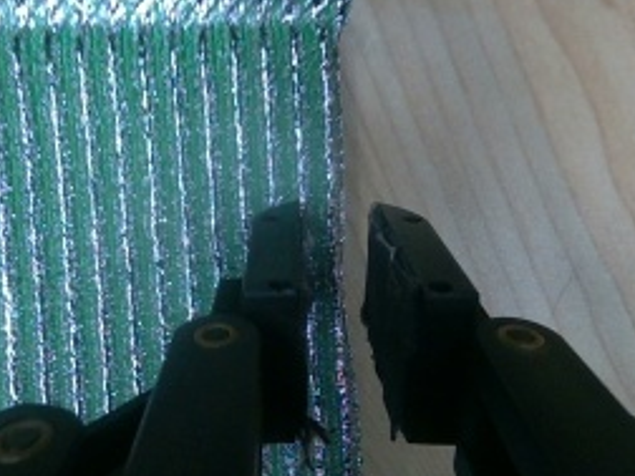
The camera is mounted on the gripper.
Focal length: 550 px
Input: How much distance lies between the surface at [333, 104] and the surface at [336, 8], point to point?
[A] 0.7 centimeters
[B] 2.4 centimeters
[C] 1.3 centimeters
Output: B
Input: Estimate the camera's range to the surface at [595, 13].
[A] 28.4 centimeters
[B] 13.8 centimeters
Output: B
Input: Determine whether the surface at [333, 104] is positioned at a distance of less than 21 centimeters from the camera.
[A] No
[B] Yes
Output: B
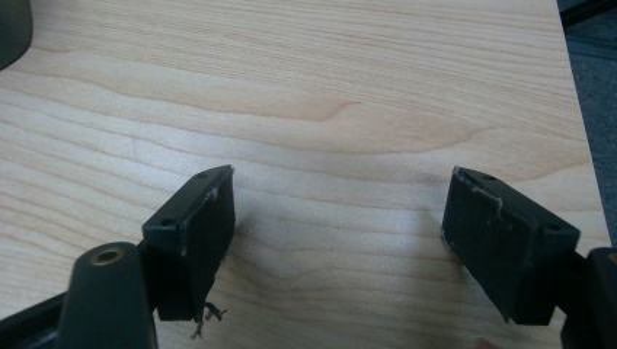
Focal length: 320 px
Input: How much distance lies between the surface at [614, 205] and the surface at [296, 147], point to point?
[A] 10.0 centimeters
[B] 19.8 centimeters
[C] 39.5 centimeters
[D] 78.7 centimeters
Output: D
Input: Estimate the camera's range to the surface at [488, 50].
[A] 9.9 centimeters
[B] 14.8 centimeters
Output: B
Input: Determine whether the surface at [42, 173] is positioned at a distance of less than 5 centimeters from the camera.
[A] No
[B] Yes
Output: A
